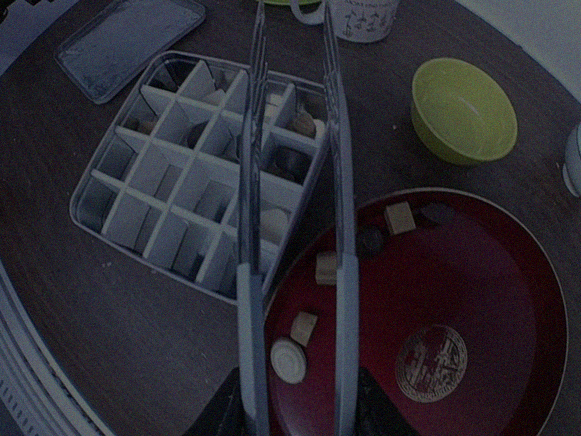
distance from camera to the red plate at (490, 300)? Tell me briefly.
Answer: The red plate at (490, 300) sits about 239 millimeters away.
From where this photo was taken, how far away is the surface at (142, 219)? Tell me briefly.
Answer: Depth: 254 millimeters.
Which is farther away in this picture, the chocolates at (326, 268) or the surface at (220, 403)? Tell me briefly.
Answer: The chocolates at (326, 268), it's more distant.
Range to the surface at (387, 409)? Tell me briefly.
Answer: Approximately 65 millimeters.
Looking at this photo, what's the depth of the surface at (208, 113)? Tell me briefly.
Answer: Maybe 244 millimeters.
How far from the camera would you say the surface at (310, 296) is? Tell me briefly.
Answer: Maybe 244 millimeters.
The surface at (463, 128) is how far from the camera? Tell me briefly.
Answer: Maybe 279 millimeters.
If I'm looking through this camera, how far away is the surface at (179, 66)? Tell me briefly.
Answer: Its depth is about 265 millimeters.
